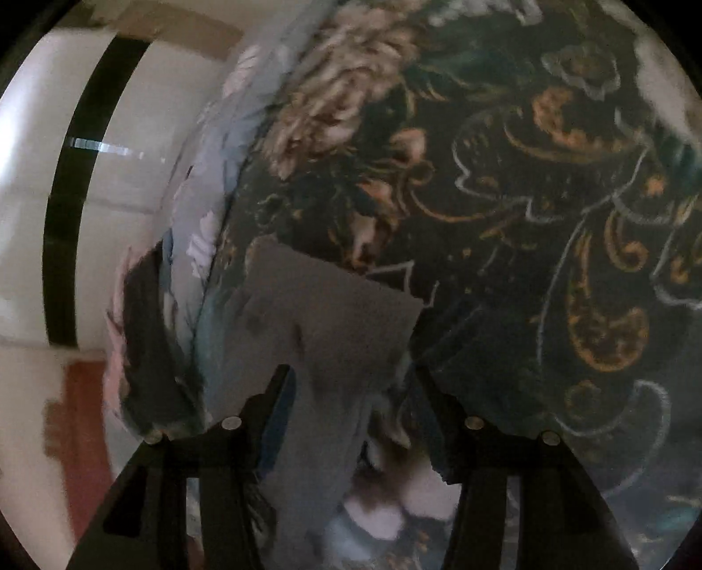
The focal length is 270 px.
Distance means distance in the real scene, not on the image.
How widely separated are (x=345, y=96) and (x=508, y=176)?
7.18 inches

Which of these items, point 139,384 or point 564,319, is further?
point 139,384

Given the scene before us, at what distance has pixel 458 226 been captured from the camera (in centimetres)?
13.2

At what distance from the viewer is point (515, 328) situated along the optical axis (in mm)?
106

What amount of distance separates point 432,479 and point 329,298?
0.130 metres

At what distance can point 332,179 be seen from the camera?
0.691 feet

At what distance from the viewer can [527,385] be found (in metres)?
0.097

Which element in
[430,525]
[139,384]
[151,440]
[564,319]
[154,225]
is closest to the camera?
[151,440]

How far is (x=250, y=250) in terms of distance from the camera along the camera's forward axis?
0.305m

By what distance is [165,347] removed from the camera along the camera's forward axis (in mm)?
393

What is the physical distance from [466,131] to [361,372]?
0.159m

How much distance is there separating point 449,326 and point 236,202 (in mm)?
350

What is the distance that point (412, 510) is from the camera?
0.121 meters

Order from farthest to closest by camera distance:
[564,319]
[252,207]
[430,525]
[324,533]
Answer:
[252,207] → [324,533] → [430,525] → [564,319]

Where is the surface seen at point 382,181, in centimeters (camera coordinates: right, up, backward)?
(2.1, 7.0, -17.3)

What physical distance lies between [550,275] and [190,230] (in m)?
0.471

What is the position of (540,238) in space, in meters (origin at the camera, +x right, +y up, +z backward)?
(0.086, 0.022, -0.101)

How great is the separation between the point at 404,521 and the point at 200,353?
42.2cm

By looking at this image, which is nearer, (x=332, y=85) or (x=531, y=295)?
(x=531, y=295)

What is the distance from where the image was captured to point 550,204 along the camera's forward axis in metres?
0.098

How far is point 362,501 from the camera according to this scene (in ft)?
0.482

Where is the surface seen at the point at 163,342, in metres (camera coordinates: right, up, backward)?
(-0.334, -0.098, -0.394)

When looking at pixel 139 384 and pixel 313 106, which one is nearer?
pixel 313 106
